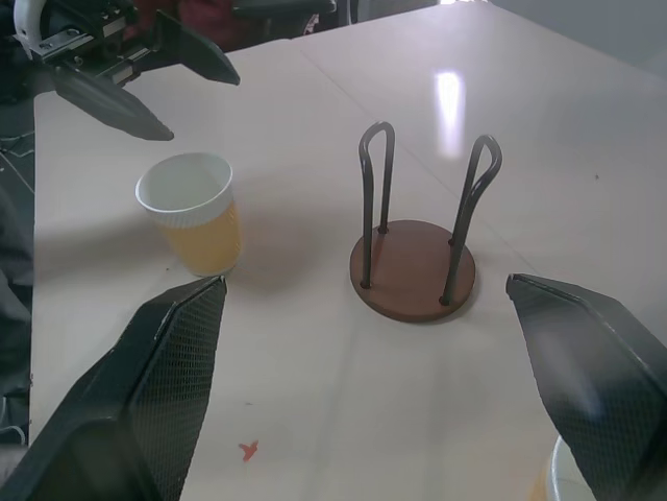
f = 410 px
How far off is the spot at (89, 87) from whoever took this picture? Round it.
About 23cm.
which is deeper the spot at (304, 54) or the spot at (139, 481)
The spot at (304, 54).
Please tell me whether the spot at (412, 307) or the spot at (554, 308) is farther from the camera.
The spot at (412, 307).
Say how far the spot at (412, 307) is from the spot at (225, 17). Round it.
About 85cm.
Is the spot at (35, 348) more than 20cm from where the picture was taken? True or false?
True.
